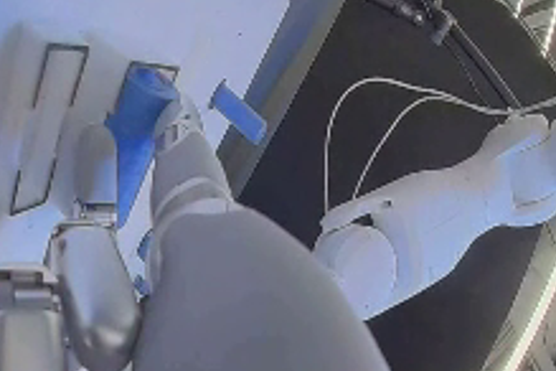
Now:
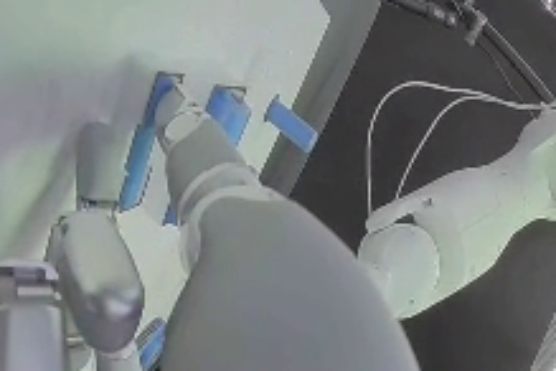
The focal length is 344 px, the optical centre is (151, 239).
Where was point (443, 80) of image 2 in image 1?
[407, 77]
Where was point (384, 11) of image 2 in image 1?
[350, 4]
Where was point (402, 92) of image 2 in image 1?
[364, 88]
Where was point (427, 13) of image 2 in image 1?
[394, 9]
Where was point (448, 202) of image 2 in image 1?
[408, 203]
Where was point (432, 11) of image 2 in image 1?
[400, 7]
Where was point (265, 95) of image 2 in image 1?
[209, 79]
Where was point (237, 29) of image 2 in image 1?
[171, 3]
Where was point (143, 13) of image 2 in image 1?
out of view
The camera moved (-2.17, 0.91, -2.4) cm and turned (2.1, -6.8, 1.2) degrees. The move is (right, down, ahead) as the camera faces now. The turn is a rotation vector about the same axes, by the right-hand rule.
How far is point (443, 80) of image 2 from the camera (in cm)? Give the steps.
In image 1: (407, 77)
Lens distortion: too large to triangulate
Depth by eye ≈ 51.2 cm
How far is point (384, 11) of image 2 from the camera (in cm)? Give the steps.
In image 1: (350, 4)
Lens distortion: too large to triangulate
Depth by eye ≈ 54.6 cm
